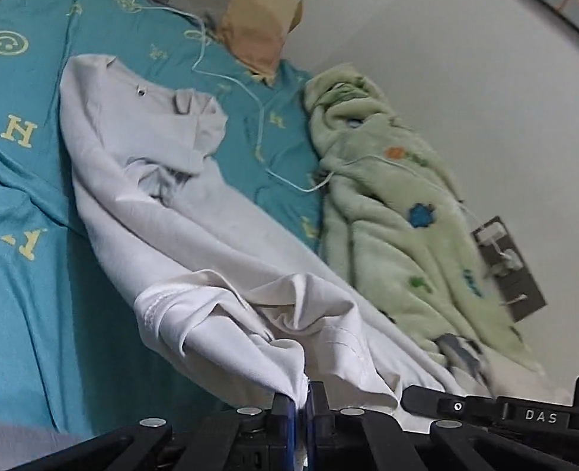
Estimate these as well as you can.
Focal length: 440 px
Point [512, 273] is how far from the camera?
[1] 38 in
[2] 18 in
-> 1
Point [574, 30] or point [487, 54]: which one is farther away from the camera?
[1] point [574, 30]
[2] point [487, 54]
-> 2
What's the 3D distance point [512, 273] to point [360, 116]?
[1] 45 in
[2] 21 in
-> 2
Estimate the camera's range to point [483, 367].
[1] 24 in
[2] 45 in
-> 1
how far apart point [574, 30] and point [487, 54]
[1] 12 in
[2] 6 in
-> 1
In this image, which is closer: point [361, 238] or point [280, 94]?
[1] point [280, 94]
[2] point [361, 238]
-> 2
